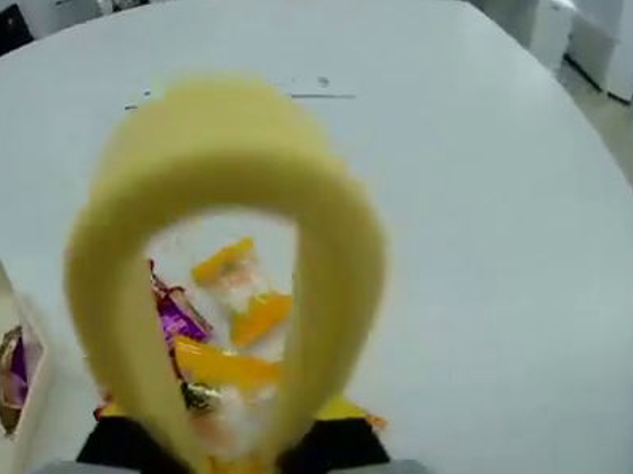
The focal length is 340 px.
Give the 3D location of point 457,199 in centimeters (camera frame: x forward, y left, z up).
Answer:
(28.4, -12.9, 3.3)

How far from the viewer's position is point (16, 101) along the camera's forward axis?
0.418 meters

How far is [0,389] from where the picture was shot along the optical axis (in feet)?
0.445

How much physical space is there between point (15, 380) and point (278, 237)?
22.6 centimetres

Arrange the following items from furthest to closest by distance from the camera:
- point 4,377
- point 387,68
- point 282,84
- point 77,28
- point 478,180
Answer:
point 77,28 → point 387,68 → point 282,84 → point 478,180 → point 4,377

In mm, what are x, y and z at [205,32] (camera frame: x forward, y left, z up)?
(507, 179, 375)

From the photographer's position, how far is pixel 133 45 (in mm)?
501

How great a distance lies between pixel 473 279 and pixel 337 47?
393 mm

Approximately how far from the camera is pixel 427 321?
0.721ft

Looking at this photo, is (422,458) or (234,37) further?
(234,37)

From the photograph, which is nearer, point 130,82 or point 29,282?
point 29,282

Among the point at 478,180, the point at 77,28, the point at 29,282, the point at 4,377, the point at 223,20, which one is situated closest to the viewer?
the point at 4,377

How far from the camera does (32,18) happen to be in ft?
4.686

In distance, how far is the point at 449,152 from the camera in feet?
1.053

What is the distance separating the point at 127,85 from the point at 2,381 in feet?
1.403

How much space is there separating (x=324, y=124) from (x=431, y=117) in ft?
0.424

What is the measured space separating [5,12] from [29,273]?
2.670 m

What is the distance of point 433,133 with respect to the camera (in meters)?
0.337

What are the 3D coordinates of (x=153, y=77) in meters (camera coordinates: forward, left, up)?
(0.409, 0.226, 0.237)

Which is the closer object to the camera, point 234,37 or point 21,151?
point 21,151

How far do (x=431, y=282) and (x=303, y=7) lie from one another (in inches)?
24.55

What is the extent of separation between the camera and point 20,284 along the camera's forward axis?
210 millimetres

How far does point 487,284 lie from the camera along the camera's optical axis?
0.238m
